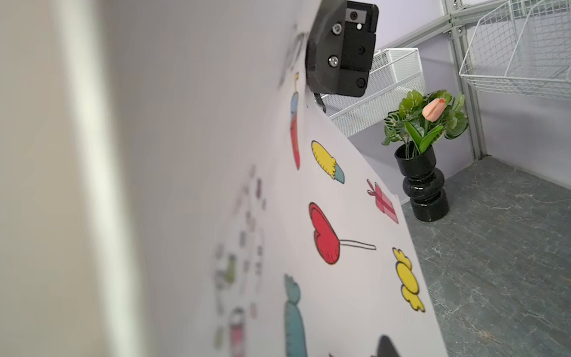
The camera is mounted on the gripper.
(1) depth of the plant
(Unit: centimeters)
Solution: ~66.0 centimetres
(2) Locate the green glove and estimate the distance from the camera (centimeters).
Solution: can't see any green glove
